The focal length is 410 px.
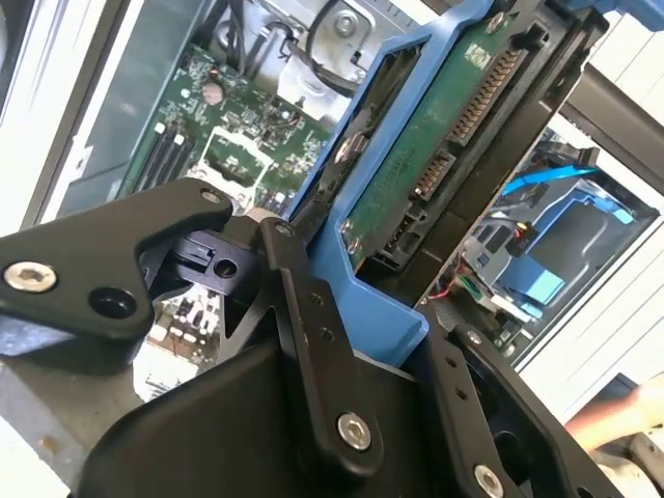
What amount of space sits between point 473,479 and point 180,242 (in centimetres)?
8.2

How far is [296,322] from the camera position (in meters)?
0.082

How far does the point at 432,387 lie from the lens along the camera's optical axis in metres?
0.092

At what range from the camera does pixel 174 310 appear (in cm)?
50.1

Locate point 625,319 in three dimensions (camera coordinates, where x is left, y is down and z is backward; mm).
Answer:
(-432, 106, -596)

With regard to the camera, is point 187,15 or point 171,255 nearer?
point 171,255

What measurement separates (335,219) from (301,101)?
0.799 ft

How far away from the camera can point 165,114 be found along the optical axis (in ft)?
1.406

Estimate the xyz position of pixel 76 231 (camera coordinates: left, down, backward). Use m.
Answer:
(0.048, -0.003, -0.077)

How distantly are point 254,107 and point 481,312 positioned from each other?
0.323 m

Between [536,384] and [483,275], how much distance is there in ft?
1.214

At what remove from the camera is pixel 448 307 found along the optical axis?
0.469m

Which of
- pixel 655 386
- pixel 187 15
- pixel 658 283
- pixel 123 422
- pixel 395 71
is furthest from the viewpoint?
pixel 655 386

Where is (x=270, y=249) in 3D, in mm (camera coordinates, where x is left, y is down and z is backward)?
(15, 1, -105)

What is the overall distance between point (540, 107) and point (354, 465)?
9.5cm

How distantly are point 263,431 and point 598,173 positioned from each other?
34.0cm

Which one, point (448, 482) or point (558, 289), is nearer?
point (448, 482)

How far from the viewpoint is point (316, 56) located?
0.332 m

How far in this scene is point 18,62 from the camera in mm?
429

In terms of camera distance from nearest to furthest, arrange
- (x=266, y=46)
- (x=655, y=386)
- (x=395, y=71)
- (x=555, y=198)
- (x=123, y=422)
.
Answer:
(x=123, y=422) < (x=395, y=71) < (x=555, y=198) < (x=266, y=46) < (x=655, y=386)

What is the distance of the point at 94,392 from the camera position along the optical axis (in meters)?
0.062

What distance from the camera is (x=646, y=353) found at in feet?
2.512

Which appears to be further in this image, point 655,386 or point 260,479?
point 655,386
